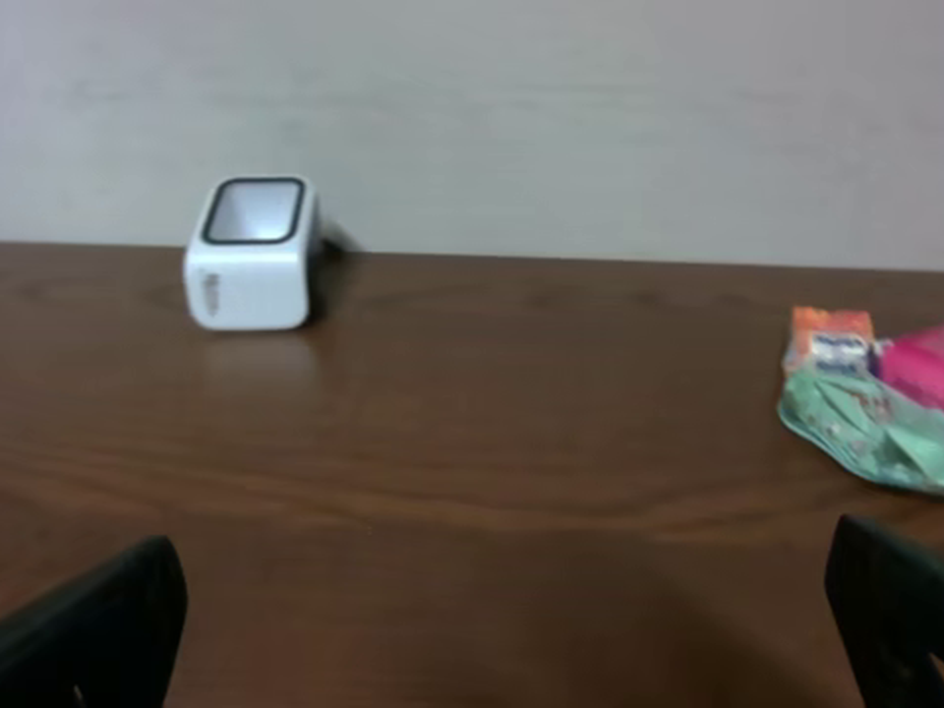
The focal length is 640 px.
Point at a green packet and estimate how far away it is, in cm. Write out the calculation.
Pixel: (893, 439)
Endpoints: (867, 478), (907, 399)
Size in the image = sqrt((907 - 867)**2 + (478 - 399)**2) = 89 px
Actual size ~ 4.8 cm
Depth = focal length * actual size / size in the image = 640 * 4.8 / 89 = 34.5 cm
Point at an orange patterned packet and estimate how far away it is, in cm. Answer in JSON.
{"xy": [832, 333], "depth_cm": 43.1}
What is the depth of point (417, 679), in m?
0.256
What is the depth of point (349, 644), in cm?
26.9
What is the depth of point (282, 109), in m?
0.567
